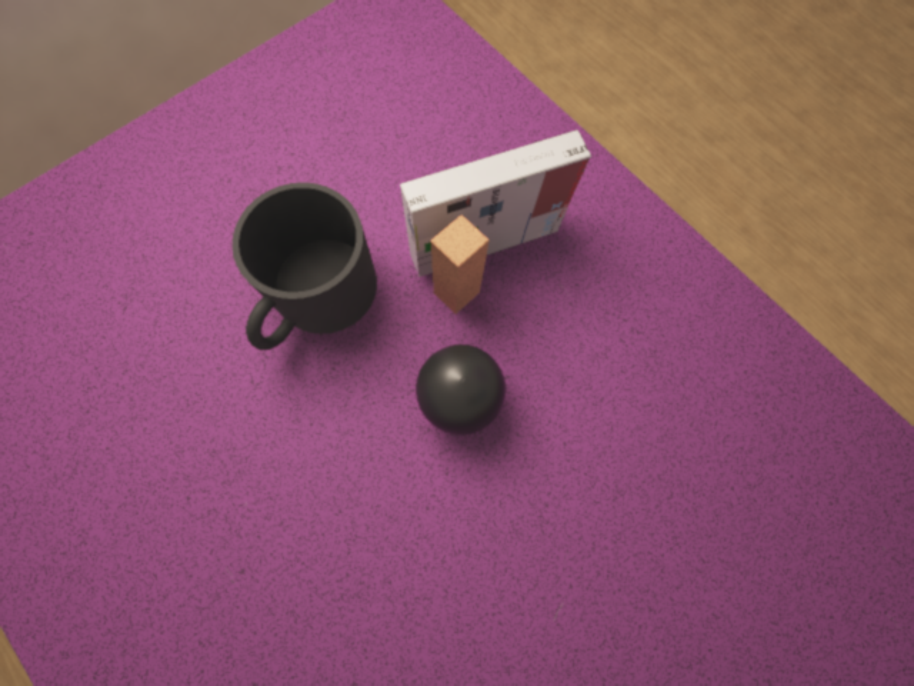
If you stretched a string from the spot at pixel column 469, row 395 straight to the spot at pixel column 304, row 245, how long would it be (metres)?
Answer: 0.20 metres
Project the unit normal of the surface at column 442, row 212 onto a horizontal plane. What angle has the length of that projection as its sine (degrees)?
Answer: 90 deg
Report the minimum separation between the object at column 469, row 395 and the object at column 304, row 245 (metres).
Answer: 0.07 metres
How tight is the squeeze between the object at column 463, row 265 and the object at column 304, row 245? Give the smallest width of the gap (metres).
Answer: 0.05 metres
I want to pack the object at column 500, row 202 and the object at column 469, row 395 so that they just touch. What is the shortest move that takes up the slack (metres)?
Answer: 0.07 metres
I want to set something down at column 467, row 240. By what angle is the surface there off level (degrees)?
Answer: 0 deg
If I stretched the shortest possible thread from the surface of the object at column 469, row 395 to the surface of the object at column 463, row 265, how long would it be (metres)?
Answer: 0.04 metres
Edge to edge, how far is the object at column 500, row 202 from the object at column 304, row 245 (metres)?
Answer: 0.03 metres
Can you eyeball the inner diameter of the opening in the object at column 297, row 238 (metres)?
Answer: 0.08 metres
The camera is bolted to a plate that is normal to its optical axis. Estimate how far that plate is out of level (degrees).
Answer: 17 deg
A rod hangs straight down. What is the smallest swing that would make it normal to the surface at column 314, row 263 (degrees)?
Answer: 0 deg
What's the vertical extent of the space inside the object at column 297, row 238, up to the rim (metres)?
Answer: 0.07 metres
